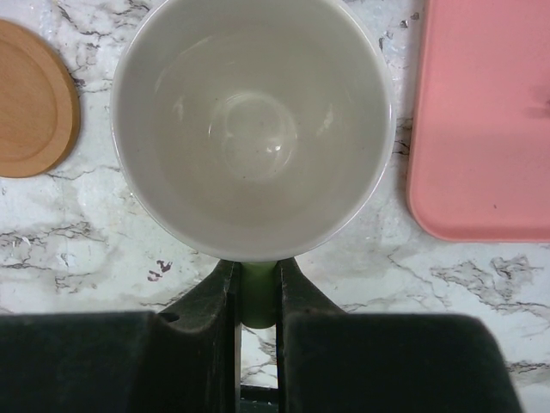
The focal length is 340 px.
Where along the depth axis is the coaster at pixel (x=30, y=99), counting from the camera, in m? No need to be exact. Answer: The depth is 0.20 m.
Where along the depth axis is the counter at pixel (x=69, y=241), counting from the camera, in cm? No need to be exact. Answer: Approximately 23 cm.
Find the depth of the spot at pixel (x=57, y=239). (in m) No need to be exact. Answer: 0.23 m.
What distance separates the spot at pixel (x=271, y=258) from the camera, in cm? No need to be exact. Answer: It's roughly 10 cm from the lens.
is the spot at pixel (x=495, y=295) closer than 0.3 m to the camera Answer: yes
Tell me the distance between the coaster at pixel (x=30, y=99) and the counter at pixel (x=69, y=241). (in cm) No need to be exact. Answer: Around 9 cm, point to point.
